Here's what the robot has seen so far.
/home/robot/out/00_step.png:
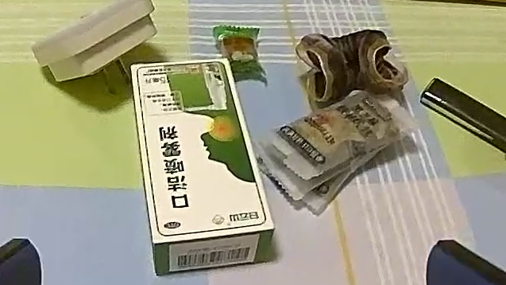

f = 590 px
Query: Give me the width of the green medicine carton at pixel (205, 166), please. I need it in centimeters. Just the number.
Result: 5.5
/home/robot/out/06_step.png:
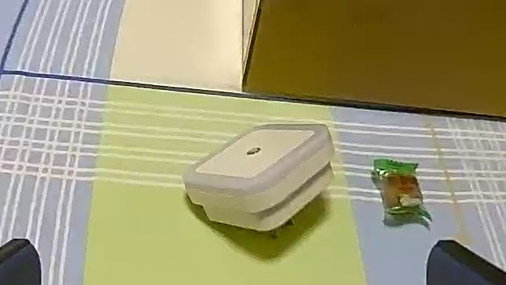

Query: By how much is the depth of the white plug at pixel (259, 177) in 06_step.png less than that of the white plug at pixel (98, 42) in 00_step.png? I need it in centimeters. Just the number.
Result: 4.8
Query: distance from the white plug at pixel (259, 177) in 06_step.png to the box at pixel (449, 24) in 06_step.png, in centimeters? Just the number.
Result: 15.8
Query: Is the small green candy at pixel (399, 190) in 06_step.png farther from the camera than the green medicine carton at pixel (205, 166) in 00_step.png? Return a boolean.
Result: true
